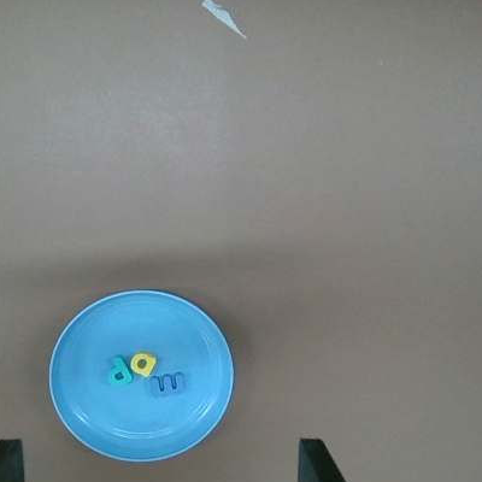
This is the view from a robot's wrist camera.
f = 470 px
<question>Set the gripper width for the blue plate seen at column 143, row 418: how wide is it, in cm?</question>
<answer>approx. 19.7 centimeters</answer>
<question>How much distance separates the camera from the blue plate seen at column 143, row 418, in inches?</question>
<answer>approx. 20.9 inches</answer>
